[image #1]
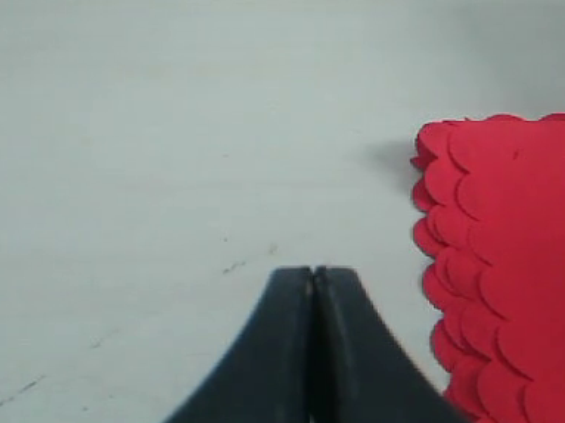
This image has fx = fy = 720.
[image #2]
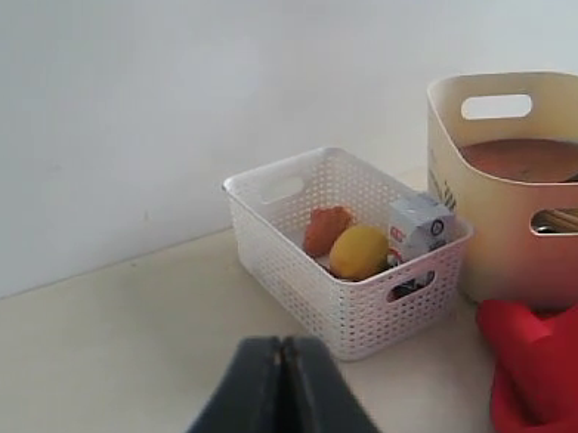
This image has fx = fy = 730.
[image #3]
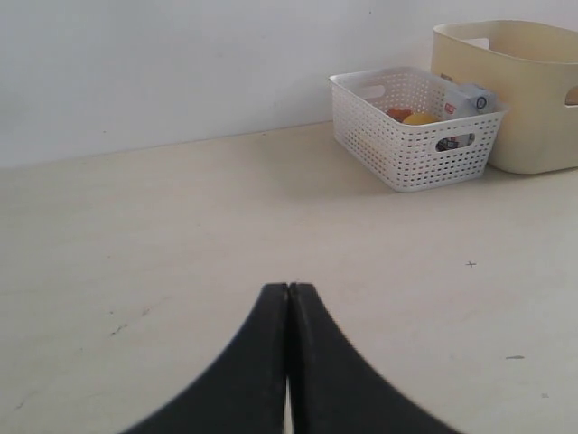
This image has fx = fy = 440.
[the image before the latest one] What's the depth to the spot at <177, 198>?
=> 765 mm
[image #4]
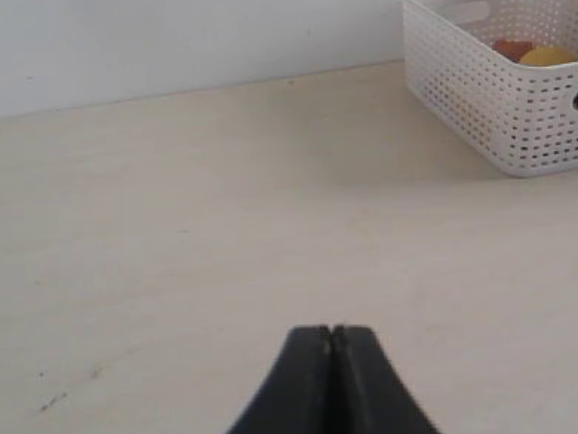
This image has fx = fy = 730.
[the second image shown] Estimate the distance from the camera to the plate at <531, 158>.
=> 769 mm
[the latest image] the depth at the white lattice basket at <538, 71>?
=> 474 mm
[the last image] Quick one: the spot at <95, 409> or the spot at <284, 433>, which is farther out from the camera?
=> The spot at <95, 409>
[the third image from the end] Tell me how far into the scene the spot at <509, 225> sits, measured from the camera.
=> 612 mm
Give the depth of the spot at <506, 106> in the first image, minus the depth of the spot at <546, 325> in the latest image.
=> 116 mm
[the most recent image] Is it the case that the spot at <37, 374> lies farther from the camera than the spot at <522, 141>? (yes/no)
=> No
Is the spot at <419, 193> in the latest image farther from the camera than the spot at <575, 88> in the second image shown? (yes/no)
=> No
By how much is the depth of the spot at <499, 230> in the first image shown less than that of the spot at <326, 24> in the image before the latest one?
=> 258 mm
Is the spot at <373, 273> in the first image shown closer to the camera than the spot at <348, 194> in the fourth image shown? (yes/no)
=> Yes
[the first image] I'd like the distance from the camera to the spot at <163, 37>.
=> 604 mm
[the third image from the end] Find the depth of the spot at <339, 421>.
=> 89 mm
